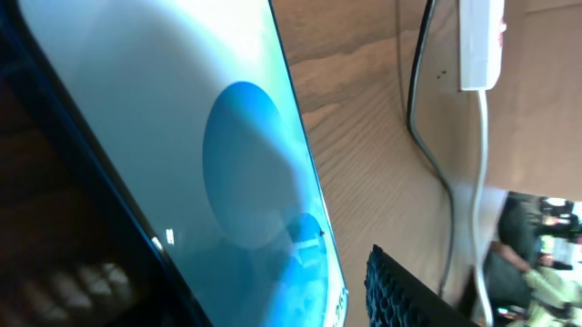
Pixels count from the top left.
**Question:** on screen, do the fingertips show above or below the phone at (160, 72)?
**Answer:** Below

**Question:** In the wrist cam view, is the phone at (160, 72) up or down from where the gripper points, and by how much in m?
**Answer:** 0.061 metres up

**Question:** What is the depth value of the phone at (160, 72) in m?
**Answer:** Around 0.071 metres

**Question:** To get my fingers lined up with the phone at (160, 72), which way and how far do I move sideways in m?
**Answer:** 0.031 metres left

